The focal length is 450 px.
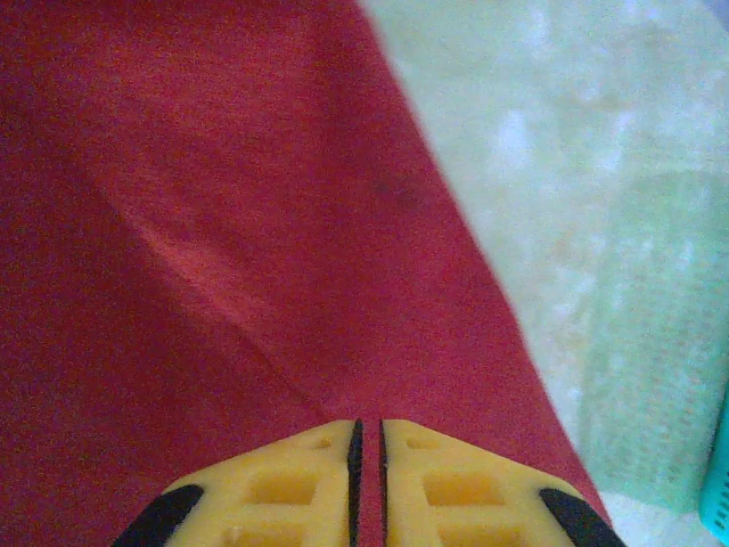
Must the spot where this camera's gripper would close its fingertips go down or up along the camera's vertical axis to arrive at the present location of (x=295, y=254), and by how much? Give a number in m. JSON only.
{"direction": "up", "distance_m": 0.034}

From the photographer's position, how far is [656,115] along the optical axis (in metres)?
0.20

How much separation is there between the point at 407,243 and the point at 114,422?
85mm

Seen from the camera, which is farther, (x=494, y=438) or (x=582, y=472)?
(x=582, y=472)

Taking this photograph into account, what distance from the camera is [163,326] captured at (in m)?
0.10

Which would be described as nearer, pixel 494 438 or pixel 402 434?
pixel 402 434

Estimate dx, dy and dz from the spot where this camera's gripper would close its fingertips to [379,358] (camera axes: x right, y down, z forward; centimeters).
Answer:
(0.3, -0.4, 3.9)

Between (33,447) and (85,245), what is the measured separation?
0.04 metres

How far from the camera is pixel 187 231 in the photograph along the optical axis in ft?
0.31

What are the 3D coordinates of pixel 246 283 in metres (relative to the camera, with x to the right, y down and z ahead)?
(-0.028, 0.002, 0.105)

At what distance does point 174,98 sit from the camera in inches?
3.43

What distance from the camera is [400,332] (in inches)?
5.40

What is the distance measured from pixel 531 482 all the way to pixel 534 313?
4.87 inches

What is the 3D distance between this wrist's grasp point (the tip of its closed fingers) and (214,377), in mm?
38

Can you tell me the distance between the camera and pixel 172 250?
93 millimetres

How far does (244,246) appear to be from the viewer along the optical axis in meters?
0.10

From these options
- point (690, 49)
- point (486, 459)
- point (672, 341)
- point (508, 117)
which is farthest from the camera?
point (672, 341)

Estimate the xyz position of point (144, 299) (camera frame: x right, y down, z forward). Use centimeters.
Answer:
(-4.5, 0.5, 9.1)

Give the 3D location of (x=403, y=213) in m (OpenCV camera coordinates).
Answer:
(0.011, -0.017, 0.128)

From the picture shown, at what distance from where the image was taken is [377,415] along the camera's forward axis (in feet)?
0.46

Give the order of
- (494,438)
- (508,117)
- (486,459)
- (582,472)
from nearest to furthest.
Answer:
(486,459), (508,117), (494,438), (582,472)

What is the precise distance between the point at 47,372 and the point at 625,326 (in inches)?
9.79

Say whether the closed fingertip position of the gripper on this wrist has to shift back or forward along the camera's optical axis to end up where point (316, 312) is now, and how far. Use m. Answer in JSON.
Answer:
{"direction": "forward", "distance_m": 0.023}

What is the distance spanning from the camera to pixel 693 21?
20.3 centimetres

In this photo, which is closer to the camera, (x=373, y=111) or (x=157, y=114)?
(x=157, y=114)

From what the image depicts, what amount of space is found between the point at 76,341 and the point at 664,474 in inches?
15.88

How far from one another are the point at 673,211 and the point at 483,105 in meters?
0.17
